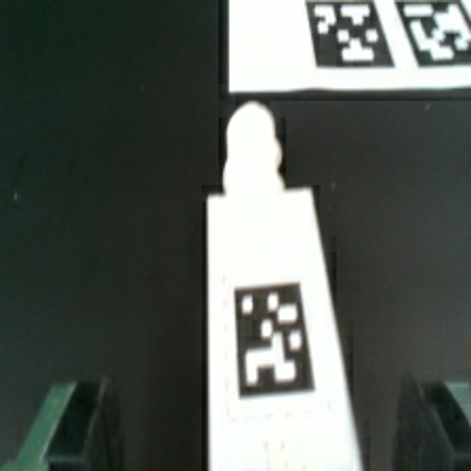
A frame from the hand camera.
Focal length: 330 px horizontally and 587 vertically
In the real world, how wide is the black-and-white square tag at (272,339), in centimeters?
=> ~1.9 cm
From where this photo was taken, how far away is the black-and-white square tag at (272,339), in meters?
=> ~0.090 m
